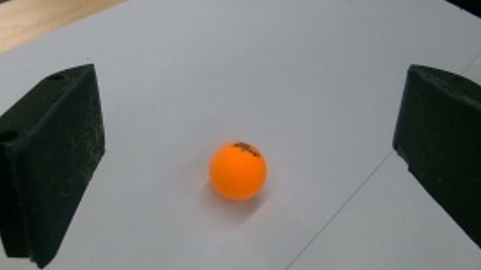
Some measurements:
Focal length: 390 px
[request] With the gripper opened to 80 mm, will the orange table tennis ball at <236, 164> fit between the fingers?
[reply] yes
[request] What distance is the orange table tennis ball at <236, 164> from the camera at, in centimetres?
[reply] around 25.4 cm
